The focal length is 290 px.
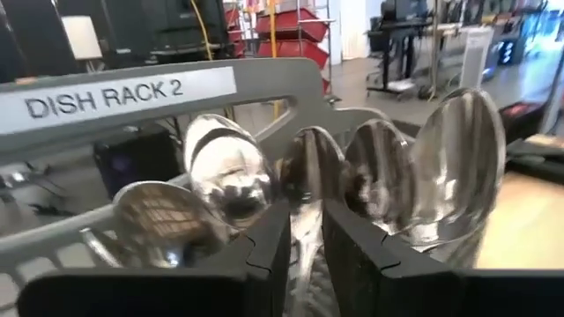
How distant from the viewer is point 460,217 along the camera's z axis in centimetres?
11.1

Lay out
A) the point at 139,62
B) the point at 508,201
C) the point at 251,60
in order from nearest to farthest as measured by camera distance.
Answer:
the point at 251,60 → the point at 508,201 → the point at 139,62

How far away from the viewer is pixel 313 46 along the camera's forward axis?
3.251 metres

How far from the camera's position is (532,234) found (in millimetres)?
290

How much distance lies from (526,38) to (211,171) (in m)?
5.517

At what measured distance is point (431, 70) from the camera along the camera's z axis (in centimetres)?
385.9

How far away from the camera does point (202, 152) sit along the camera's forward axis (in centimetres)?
13.1

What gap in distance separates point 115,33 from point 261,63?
2557 millimetres

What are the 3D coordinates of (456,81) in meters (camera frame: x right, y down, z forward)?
(2.319, -1.075, 3.803)

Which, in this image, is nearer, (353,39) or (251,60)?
(251,60)

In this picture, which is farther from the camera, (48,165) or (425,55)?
(425,55)

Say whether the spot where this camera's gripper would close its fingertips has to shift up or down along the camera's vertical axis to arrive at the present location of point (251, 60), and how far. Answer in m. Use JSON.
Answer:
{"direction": "up", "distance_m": 0.067}

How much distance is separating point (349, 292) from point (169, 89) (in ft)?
0.317

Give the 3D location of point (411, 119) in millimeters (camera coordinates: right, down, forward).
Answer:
(1337, -444, 3001)

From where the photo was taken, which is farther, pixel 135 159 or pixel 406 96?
pixel 406 96

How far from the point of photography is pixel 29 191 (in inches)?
88.94

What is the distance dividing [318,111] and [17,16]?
8.298 ft

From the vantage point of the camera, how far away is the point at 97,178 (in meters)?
2.286

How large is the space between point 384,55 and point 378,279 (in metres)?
4.150

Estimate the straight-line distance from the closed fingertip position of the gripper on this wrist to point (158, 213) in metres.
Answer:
0.062

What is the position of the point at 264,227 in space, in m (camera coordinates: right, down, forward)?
(-0.005, 0.018, 0.077)

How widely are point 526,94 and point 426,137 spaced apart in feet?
12.669

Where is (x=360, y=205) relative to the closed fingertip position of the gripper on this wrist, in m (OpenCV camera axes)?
(0.023, 0.000, 0.015)

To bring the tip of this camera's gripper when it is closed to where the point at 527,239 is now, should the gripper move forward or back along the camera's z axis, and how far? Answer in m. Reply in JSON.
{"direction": "forward", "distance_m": 0.175}

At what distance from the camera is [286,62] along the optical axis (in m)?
0.147

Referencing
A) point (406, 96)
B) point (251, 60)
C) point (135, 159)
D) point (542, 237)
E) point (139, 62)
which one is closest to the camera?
point (251, 60)

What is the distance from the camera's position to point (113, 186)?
1857 millimetres
